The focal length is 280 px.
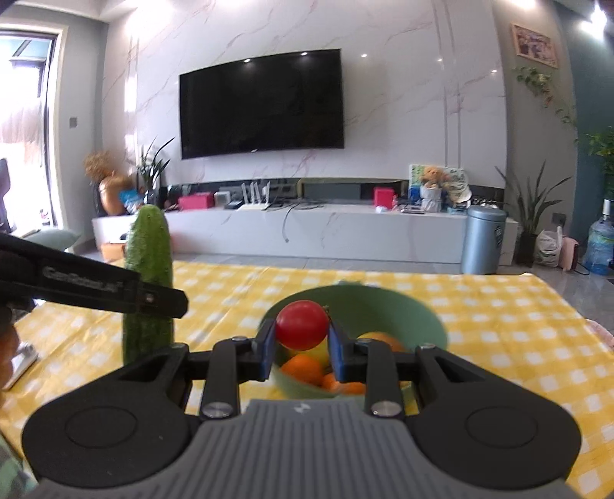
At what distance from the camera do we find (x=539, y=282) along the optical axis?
1.583 ft

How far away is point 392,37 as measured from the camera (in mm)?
1457

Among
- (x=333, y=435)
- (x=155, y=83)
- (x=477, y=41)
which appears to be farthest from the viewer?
(x=155, y=83)

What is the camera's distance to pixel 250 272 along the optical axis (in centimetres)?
60.9

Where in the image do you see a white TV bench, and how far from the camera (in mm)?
(307, 230), 1789 mm

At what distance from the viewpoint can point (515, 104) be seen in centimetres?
144.1

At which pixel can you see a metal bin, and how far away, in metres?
(482, 238), 1.366 metres

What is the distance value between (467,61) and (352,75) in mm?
859

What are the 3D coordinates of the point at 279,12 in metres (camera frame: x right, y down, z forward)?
(-0.166, -1.783, 1.515)

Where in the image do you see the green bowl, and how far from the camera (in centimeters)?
(426,319), 30.0 centimeters

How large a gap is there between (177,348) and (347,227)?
5.563 ft

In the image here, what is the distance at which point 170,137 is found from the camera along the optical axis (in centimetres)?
199.6

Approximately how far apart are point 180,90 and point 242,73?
51.9 centimetres

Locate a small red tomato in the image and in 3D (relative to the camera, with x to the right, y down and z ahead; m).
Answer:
(302, 324), at (0.000, 0.032, 0.135)

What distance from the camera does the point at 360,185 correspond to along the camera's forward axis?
1.912 meters

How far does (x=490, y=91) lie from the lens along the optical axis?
144.4 centimetres

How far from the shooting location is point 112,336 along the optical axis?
37.4 cm

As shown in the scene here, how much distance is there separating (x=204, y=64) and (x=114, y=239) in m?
1.648

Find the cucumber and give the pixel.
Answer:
(148, 276)

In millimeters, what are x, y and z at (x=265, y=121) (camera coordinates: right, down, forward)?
(-250, -912, 1762)

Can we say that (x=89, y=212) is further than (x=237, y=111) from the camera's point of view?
Yes

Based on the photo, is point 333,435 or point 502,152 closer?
point 333,435
